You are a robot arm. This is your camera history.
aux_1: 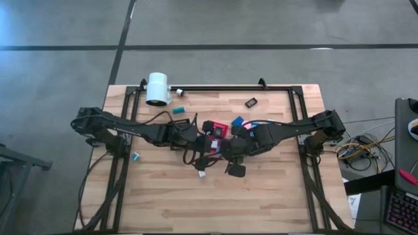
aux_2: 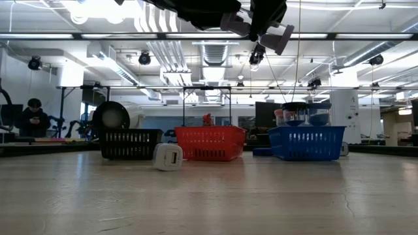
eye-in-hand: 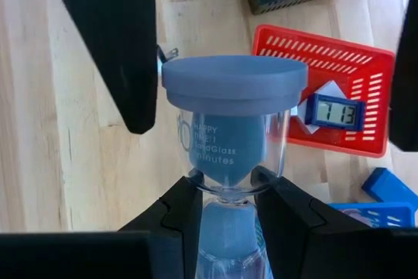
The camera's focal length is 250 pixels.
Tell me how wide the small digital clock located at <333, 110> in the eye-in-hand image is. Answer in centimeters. 3.6 cm or so.
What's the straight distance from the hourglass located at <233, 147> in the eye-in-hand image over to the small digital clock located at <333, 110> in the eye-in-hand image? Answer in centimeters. Roughly 24.9 cm in a straight line.
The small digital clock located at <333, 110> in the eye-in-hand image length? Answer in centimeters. I'd put the small digital clock located at <333, 110> in the eye-in-hand image at 6.4 cm.
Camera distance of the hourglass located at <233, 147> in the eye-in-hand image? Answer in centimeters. Roughly 7.2 cm.
